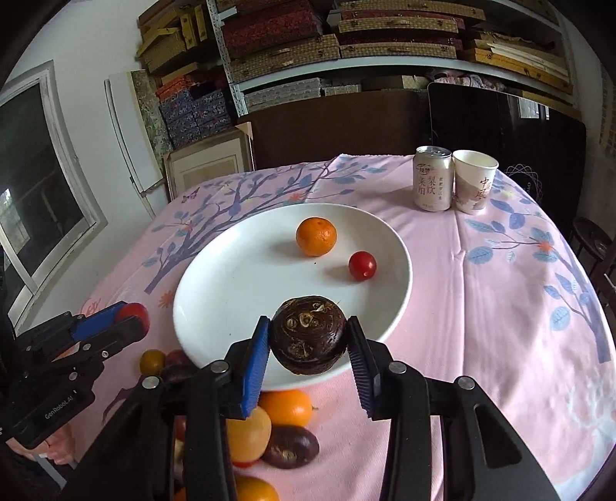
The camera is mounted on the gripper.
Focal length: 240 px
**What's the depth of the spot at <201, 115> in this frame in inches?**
44.3 inches

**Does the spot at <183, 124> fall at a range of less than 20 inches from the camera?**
no

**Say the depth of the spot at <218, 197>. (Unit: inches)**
20.5 inches

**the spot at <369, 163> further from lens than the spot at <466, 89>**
no

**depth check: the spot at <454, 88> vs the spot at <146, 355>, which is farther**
the spot at <454, 88>

